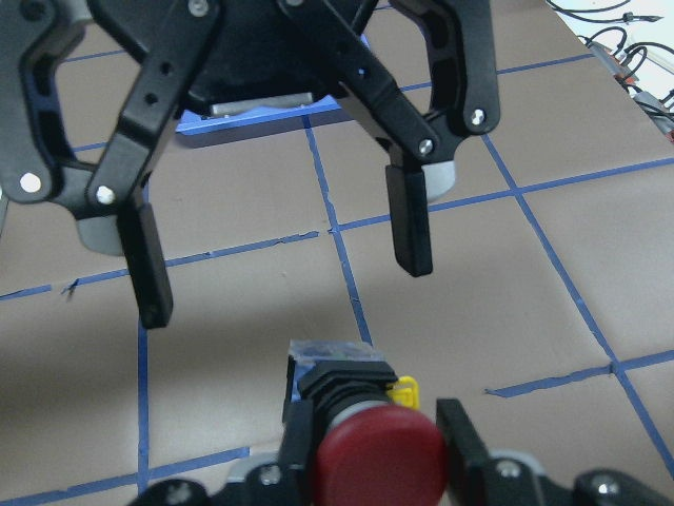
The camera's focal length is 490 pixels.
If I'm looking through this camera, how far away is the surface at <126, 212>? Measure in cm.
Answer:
about 17.0 centimetres
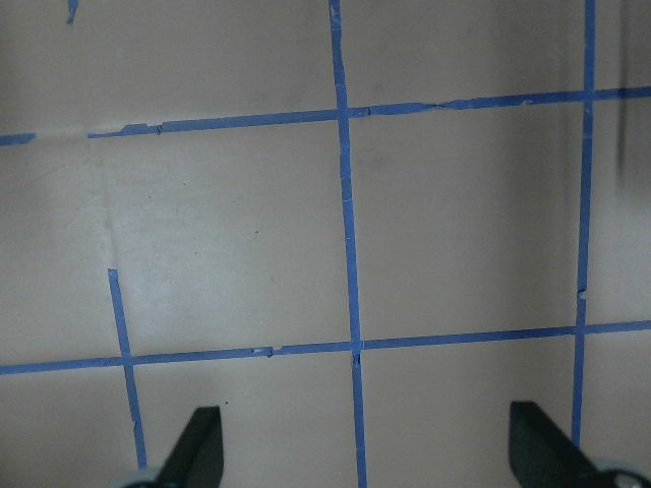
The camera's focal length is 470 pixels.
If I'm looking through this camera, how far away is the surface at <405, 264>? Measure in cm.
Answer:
about 48.7 centimetres
